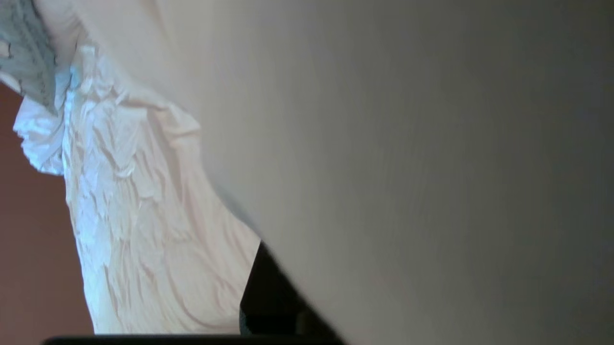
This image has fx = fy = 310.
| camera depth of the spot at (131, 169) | 755 mm |
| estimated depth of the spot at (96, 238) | 1120 mm |
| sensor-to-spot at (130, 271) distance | 833 mm |
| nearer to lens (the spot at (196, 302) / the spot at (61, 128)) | the spot at (196, 302) |
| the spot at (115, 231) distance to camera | 913 mm |
